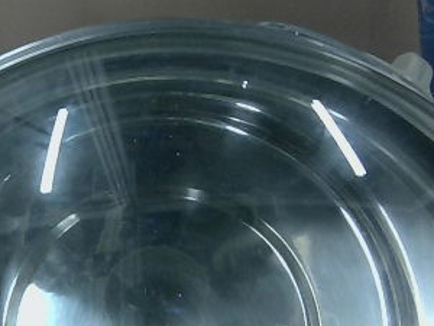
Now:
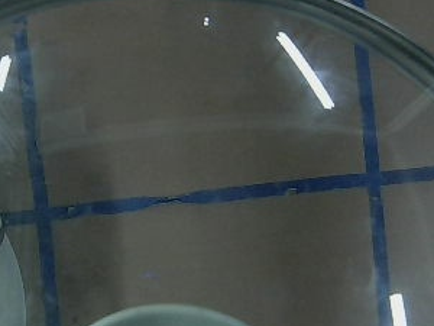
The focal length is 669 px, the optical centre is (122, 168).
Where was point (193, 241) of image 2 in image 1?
out of view
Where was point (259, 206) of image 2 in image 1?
out of view
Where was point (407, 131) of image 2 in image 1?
out of view
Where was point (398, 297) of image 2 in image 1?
out of view
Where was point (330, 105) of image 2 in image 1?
out of view
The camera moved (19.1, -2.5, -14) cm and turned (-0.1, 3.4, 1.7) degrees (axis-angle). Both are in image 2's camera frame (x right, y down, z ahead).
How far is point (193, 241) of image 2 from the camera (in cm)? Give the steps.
In image 1: out of view, so can't triangulate
Estimated depth ≈ 47.0 cm
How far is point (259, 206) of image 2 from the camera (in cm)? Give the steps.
In image 1: out of view, so can't triangulate
Estimated depth ≈ 47.0 cm
